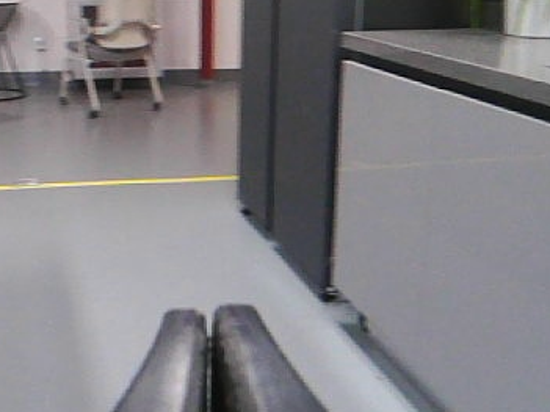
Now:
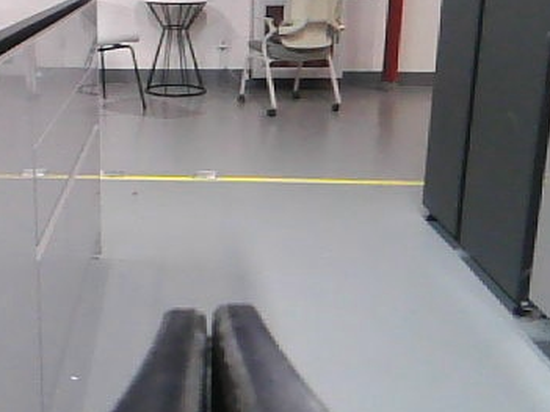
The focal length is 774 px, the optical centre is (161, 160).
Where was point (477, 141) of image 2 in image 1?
[281, 136]
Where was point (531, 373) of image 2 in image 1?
[341, 360]
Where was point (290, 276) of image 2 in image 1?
[109, 285]
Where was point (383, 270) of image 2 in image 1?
[200, 269]
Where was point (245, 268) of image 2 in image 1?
[62, 281]
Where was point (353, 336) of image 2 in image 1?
hidden
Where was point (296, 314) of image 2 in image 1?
[116, 324]
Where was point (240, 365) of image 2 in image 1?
on the gripper
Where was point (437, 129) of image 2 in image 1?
[246, 125]
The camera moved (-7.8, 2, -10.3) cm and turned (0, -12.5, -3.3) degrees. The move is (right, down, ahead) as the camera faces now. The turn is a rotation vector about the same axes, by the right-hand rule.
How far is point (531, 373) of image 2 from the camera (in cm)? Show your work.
In image 1: (341, 360)
Lens distortion: small
With the camera's turn undone = (341, 360) rotated by (0, 12.5, 3.3) degrees = (518, 392)
Parallax in y = 392 - 373 = 19 px
Pixels from centre = 392 - 160 = 232 px
Depth = (focal length × move down - pixels from centre × move ahead) / parallax = (774 × 2 - 232 × (-10.3)) / 19 = (1548 - (-2389.6)) / 19 = 3937.6 / 19 = 207.2 cm
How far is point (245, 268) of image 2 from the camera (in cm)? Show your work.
In image 1: (62, 281)
Lens distortion: small
With the camera's turn undone = (62, 281) rotated by (0, 12.5, 3.3) degrees = (225, 279)
Parallax in x = 225 - 245 = -20 px
Pixels from centre = 225 - 161 = 64 px
Depth = (focal length × move right - pixels from centre × move ahead) / parallax = (774 × (-7.8) - 64 × (-10.3)) / (-20) = (-6037.2 - (-659.2)) / (-20) = -5378 / (-20) = 268.9 cm
